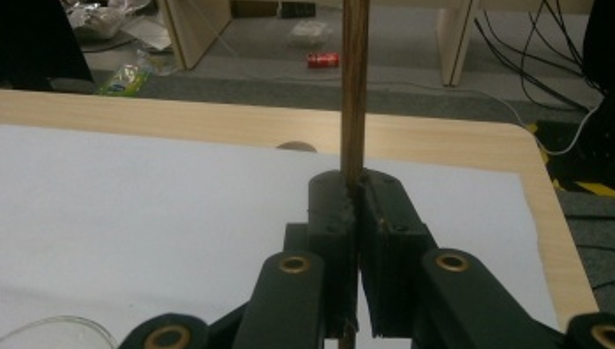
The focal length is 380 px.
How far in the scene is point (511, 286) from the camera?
26.3cm

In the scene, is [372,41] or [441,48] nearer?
[441,48]

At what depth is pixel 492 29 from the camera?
78.84 inches

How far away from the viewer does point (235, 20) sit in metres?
2.212

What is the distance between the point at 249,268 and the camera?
0.283m

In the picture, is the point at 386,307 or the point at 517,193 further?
the point at 517,193

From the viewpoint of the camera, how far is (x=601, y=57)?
1.168 meters

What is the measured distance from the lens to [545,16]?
2.041m

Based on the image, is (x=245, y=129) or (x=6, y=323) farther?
(x=245, y=129)

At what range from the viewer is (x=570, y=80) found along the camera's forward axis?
1642mm

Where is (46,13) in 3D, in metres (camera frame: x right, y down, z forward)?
(-0.857, -0.530, 1.275)

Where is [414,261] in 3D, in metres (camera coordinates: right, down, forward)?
(0.021, 0.017, 0.074)

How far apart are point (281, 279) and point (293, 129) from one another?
1.220 feet

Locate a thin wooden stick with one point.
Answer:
(353, 71)

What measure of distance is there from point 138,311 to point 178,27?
65.35 inches

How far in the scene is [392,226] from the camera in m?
0.076

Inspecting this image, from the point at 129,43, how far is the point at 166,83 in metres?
0.511

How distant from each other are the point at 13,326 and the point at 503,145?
0.446 m
